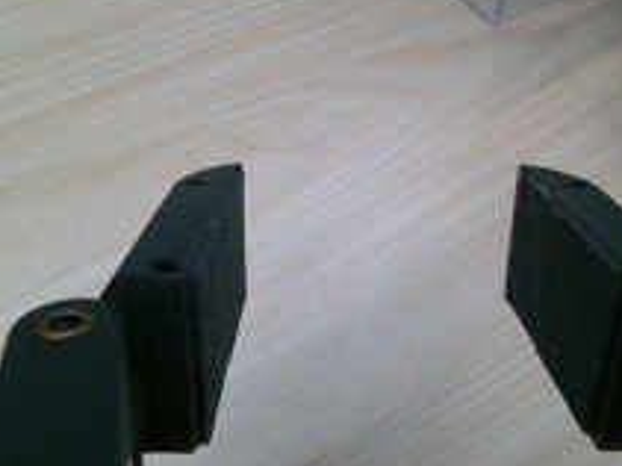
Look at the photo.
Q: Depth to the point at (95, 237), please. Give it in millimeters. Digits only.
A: 174
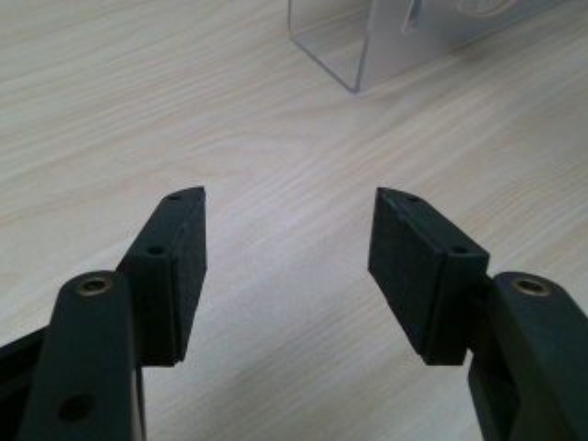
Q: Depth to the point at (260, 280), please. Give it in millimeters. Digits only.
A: 155
